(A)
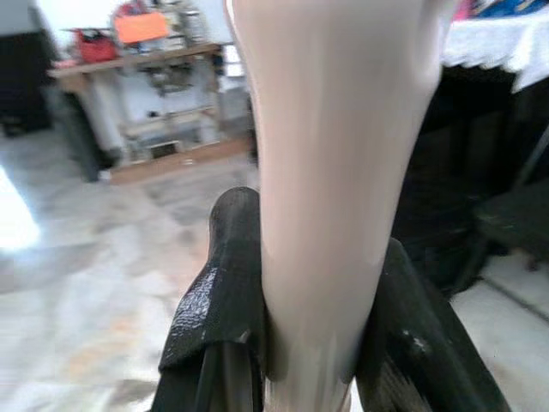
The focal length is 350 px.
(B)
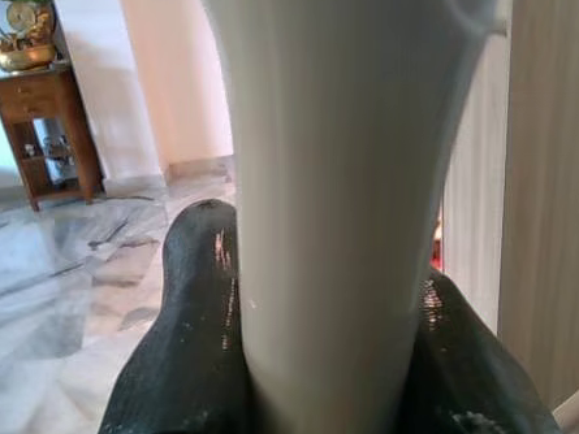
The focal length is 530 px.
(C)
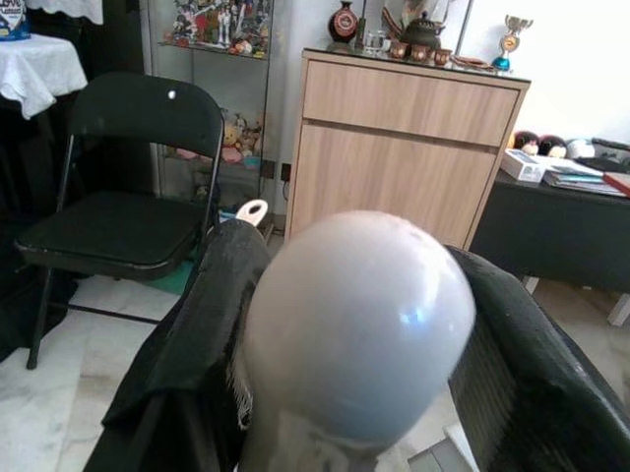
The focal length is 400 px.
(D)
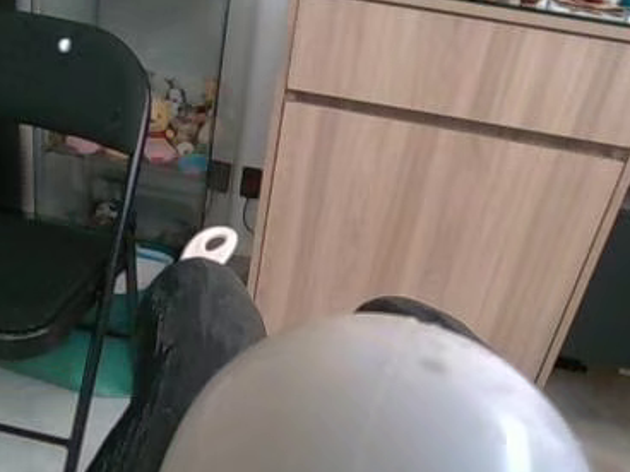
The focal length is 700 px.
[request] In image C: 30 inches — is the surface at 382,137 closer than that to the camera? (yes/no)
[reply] no
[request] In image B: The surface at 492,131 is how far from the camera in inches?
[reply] 34.0 inches
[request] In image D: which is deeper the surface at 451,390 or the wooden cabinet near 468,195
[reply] the wooden cabinet near 468,195
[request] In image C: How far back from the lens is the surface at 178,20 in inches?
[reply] 50.8 inches
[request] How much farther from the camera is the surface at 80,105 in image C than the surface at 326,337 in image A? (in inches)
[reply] 39.7 inches
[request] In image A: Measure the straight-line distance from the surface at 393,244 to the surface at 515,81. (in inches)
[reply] 41.9 inches
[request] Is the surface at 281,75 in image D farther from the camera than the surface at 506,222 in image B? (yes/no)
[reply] yes
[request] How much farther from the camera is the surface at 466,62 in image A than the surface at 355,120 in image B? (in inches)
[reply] 37.6 inches
